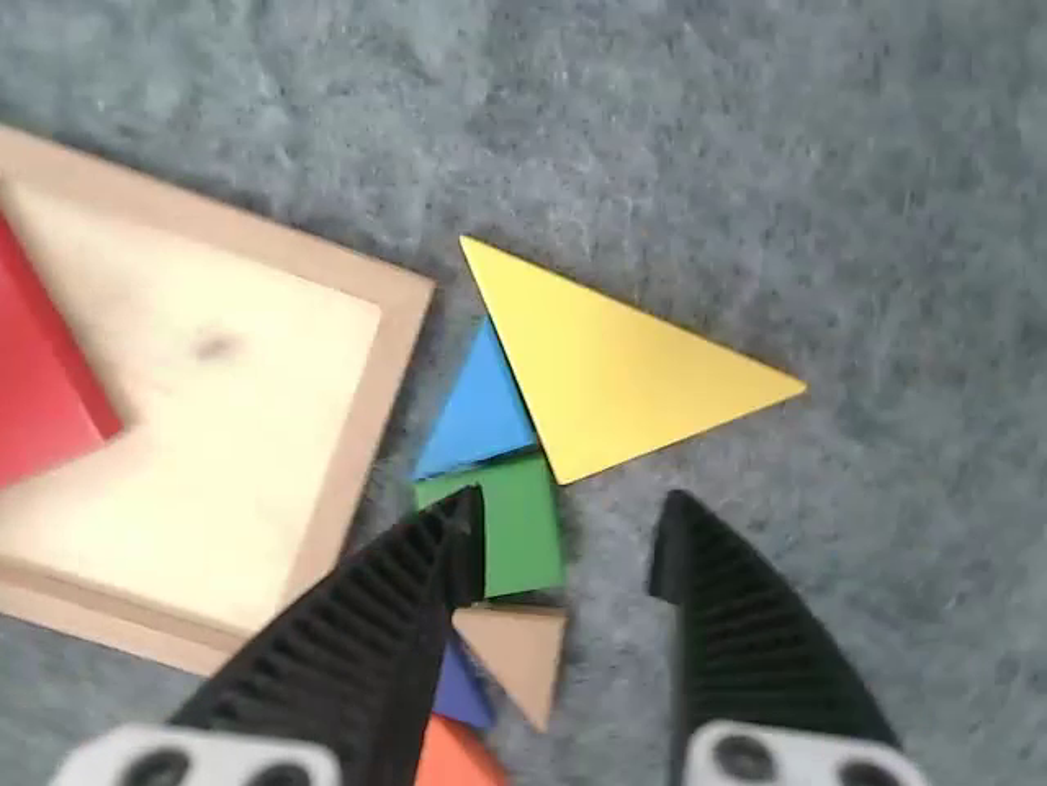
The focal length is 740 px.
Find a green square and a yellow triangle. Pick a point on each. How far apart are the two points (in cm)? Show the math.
Green square: at (525, 560), depth ~ 19.5 cm
Yellow triangle: at (615, 383), depth ~ 18.5 cm
Difference in the image plane ~ 5.1 cm
Depth difference = 19.5 - 18.5 = 1.0 cm
Straight-line distance = sqrt(difference in the image plane**2 + depth difference**2) = sqrt(5.1**2 + 1.0**2) = 5.2 cm
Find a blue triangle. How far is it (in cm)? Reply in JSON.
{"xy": [481, 424], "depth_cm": 18.6}
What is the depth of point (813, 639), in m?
0.091
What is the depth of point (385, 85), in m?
0.176
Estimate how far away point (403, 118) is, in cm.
17.7
